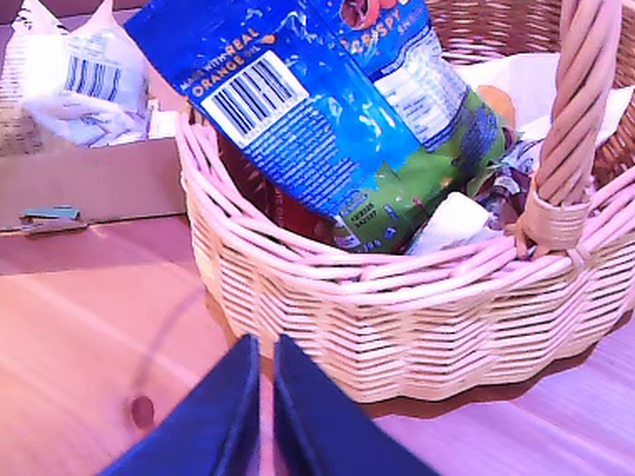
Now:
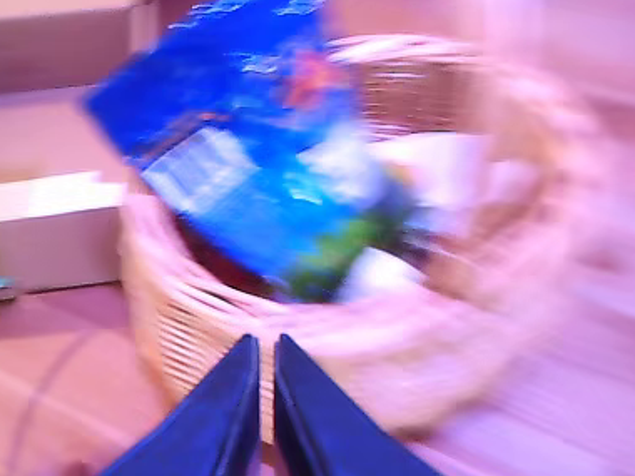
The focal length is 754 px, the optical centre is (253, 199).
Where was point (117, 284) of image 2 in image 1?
[184, 217]
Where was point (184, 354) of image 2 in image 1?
[245, 299]
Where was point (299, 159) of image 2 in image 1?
[371, 87]
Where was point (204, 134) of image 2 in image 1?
[266, 59]
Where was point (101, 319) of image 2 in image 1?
[169, 253]
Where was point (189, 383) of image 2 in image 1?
[251, 327]
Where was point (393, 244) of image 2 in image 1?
[479, 185]
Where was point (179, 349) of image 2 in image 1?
[239, 294]
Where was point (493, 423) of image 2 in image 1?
[588, 380]
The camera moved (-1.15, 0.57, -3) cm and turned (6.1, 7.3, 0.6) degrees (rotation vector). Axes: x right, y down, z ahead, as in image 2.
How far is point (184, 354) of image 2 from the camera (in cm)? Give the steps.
Match in image 1: (245, 299)
Lens distortion: small
Without the rotation = (245, 299) rotated by (-6.1, -7.3, -0.6) degrees = (149, 384)
Parallax in x = 149 − 184 = -35 px
Pixels from centre = 149 − 253 = -104 px
Depth = (focal length × move right − pixels from centre × move ahead) ÷ parallax = (754 × (-1.15) − (-104) × (-3)) ÷ (-35) = (-867.1 − 312) ÷ (-35) = -1179.1 ÷ (-35) = 33.7 cm
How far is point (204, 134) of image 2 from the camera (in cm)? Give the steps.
Match in image 1: (266, 59)
Lens distortion: small
Without the rotation = (266, 59) rotated by (-6.1, -7.3, -0.6) degrees = (169, 141)
Parallax in x = 169 − 204 = -35 px
Pixels from centre = 169 − 253 = -84 px
Depth = (focal length × move right − pixels from centre × move ahead) ÷ parallax = (754 × (-1.15) − (-84) × (-3)) ÷ (-35) = (-867.1 − 252) ÷ (-35) = -1119.1 ÷ (-35) = 32.0 cm
